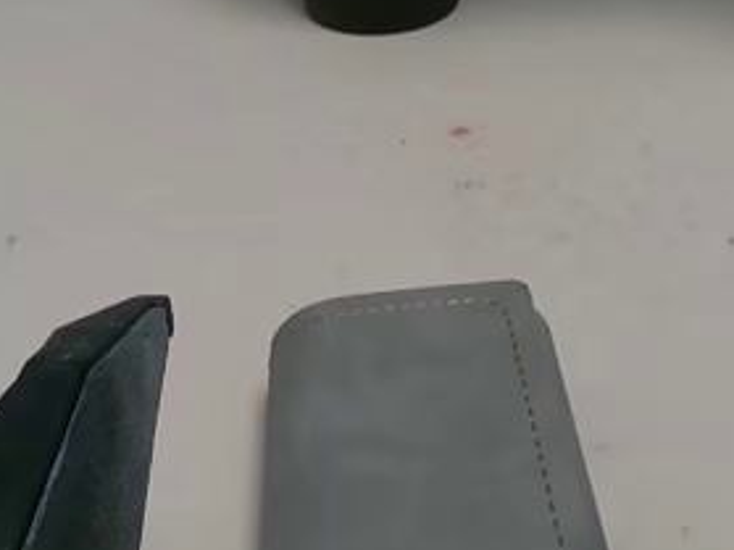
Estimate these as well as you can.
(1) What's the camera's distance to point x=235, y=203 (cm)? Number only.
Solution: 29.3
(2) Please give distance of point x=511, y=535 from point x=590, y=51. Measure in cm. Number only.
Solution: 22.3
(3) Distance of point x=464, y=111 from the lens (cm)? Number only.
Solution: 32.5
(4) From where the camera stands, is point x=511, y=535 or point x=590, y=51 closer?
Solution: point x=511, y=535
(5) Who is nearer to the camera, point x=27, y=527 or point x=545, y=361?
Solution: point x=27, y=527
